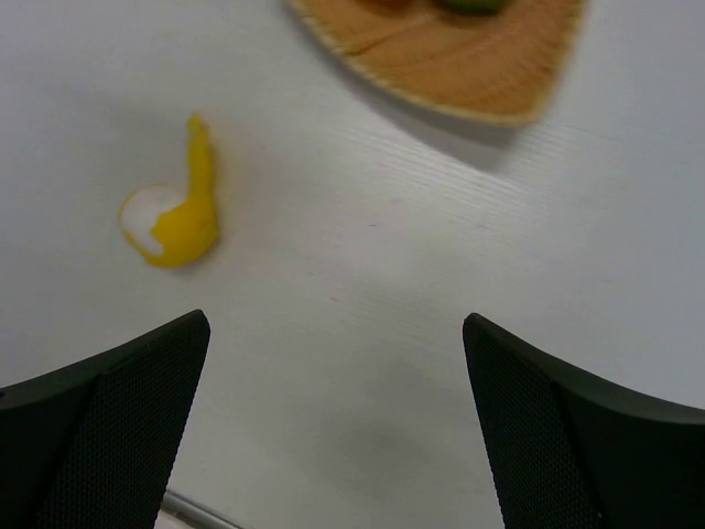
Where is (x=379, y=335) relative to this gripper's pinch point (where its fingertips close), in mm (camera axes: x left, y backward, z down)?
(-27, -182, 33)

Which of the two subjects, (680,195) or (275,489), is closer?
(680,195)

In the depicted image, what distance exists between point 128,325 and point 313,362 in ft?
0.55

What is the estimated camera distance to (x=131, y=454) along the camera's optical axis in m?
0.10

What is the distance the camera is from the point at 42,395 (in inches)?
3.03

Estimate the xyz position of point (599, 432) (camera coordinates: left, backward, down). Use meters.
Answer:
(-0.039, -0.067, 0.025)

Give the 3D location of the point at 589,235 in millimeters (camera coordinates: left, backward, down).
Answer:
(-166, -299, -25)

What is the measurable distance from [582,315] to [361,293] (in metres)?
0.16

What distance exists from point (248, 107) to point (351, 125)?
0.278 ft

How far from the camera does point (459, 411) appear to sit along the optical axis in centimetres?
32.4

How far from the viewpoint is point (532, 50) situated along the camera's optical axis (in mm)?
276

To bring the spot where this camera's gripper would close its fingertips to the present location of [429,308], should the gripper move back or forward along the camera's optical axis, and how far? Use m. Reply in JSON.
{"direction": "forward", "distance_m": 0.173}

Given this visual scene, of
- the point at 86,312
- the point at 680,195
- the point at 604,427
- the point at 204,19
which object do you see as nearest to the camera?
the point at 604,427

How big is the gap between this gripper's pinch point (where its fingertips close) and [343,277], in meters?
0.18

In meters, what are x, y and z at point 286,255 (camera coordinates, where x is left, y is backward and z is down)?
(0.052, -0.340, -0.013)

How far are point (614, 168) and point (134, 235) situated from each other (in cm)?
33.5

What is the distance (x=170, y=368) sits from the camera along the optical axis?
0.12m

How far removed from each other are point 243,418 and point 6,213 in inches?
11.23

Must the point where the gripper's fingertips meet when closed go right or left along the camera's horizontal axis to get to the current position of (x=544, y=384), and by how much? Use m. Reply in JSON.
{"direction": "right", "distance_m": 0.045}

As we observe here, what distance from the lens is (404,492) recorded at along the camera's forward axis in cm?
33.5

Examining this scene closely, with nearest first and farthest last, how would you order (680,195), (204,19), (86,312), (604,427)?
(604,427) < (680,195) < (204,19) < (86,312)

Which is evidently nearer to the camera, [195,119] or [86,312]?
[195,119]

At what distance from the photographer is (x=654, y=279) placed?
29.3 cm

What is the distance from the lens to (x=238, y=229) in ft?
1.14

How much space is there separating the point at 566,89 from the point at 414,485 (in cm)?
31.1

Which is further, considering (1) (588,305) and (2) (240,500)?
(2) (240,500)

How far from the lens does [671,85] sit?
28.4cm
